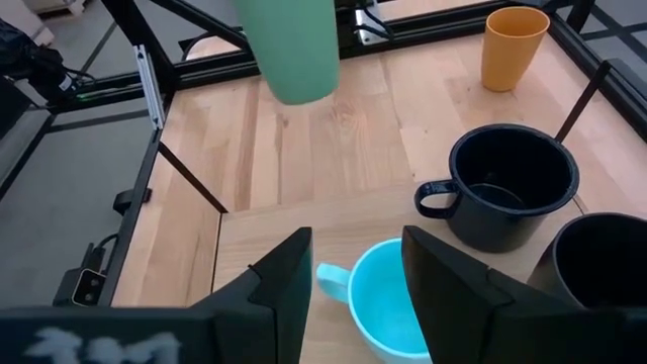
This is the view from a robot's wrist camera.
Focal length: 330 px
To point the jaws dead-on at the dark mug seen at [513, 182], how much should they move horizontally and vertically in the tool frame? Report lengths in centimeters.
Right: 19.1 centimeters, then down: 6.5 centimeters.
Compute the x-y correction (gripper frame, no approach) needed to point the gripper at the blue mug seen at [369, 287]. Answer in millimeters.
Right: 27 millimeters, then down: 125 millimeters.
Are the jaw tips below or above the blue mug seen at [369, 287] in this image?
Above.
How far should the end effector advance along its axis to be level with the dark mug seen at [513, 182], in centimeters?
23.1 centimeters.
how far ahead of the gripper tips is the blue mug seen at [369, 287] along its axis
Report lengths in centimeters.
13.3 centimeters.
